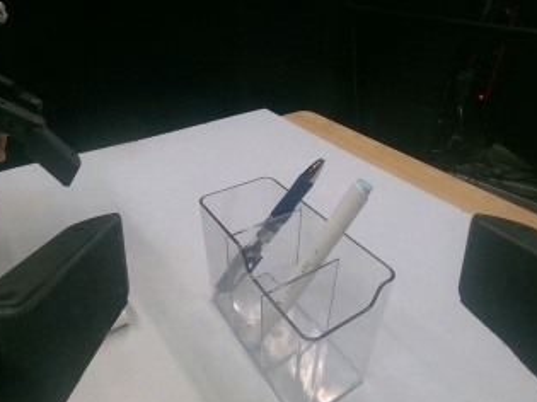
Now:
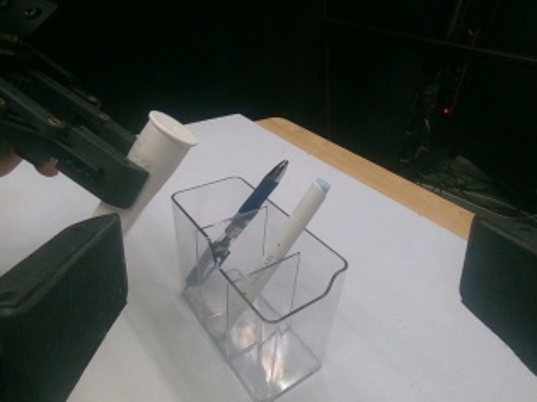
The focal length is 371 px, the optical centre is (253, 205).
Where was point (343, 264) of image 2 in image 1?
[389, 274]
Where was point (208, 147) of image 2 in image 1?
[235, 145]
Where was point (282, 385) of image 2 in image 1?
[321, 401]
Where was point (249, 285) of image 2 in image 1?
[284, 294]
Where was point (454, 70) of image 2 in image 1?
[489, 53]
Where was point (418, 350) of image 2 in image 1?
[470, 362]
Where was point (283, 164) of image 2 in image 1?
[319, 163]
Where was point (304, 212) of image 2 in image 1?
[343, 216]
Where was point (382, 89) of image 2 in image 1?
[412, 77]
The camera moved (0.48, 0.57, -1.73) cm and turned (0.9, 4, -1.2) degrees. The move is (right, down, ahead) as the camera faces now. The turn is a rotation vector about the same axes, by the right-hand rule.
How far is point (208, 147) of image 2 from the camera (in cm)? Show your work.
Same point in image 1: (235, 145)
Lens distortion: small
Without the rotation = (235, 145) rotated by (-0.9, -4, 1.2) degrees = (210, 150)
Shift in y = 150 − 147 = 3 px, too small to triangulate
Depth ≈ 58.3 cm
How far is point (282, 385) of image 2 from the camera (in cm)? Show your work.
Same point in image 1: (321, 401)
Lens distortion: small
Without the rotation = (321, 401) rotated by (-0.9, -4, 1.2) degrees = (291, 408)
Shift in y = 408 − 385 = 23 px
Pixels from centre = 408 − 205 = 203 px
Depth = (focal length × move down − pixels from centre × move ahead) ÷ shift = (371 × 0.57 − 203 × (-1.73)) ÷ 23 = (211.47 − (-351.19)) ÷ 23 = 562.66 ÷ 23 = 24.5 cm
